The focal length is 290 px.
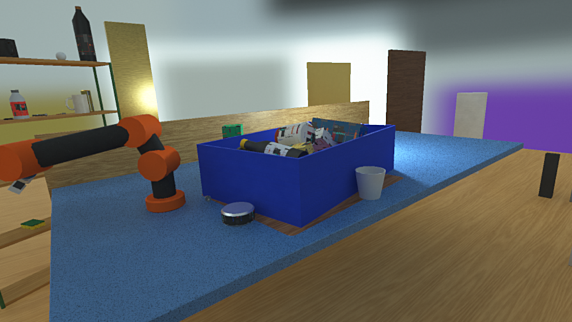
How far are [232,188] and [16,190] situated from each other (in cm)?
60.4

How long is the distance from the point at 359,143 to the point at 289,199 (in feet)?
1.04

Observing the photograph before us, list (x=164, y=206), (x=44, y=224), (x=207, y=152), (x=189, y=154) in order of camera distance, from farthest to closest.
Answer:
(x=44, y=224)
(x=189, y=154)
(x=207, y=152)
(x=164, y=206)

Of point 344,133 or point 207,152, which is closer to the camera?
point 207,152

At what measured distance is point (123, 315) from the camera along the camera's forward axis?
45.2 centimetres

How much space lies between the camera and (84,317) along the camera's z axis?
45.2 cm

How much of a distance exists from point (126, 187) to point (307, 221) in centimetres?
73.5

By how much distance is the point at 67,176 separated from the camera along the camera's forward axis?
1.13 metres

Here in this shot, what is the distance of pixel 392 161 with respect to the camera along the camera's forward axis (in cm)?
112.5

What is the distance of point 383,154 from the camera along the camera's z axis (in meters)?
1.05

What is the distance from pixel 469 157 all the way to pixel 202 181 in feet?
3.61

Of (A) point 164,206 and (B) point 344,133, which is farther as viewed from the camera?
(B) point 344,133

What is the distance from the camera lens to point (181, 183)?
110.0 centimetres

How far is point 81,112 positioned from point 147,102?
822 millimetres

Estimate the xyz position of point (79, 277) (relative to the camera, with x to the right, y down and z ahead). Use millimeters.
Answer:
(-389, 219, 554)

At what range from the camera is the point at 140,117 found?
2.629 ft

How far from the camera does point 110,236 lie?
27.90 inches

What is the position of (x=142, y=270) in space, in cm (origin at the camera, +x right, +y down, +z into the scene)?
(-27.7, 21.1, 56.6)

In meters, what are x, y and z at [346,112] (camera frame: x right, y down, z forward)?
(0.417, -0.333, 2.034)

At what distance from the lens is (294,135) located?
3.001 ft

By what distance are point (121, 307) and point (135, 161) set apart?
2.990 ft

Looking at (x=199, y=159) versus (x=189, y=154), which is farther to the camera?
(x=189, y=154)

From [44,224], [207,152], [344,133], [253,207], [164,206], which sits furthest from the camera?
[44,224]
